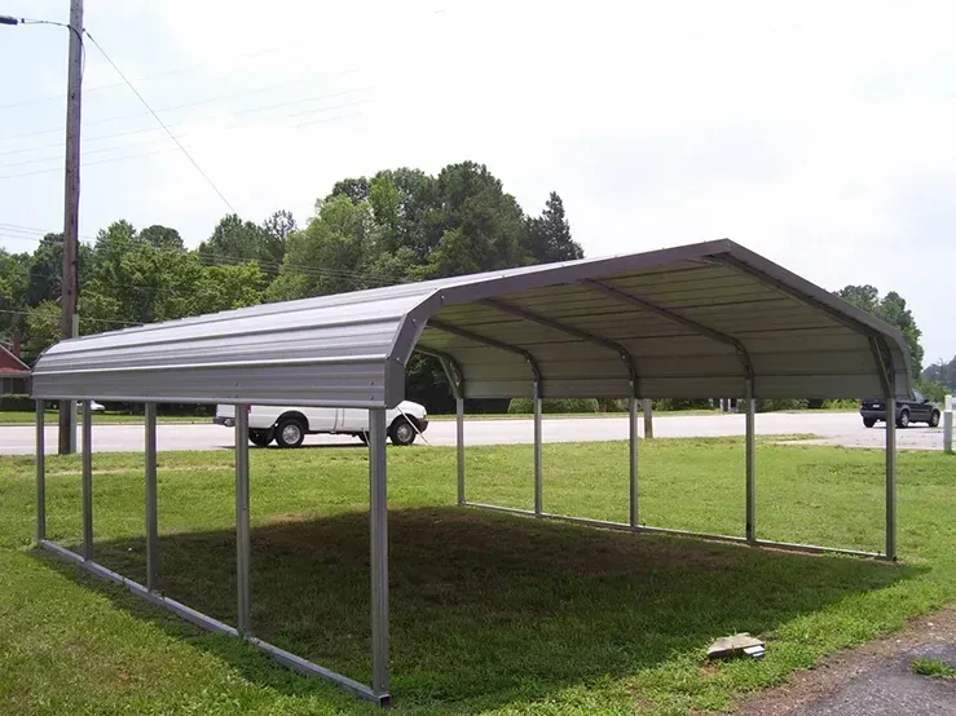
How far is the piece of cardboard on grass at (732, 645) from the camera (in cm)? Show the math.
Endpoints: (707, 648), (765, 648)
Physical span ≈ 35.8 cm
Span in pixels = 765 − 707 = 58 px
Focal length ≈ 920 px
Depth = focal length × physical span ÷ span in pixels = 920 × 35.8 ÷ 58 = 567.9 cm
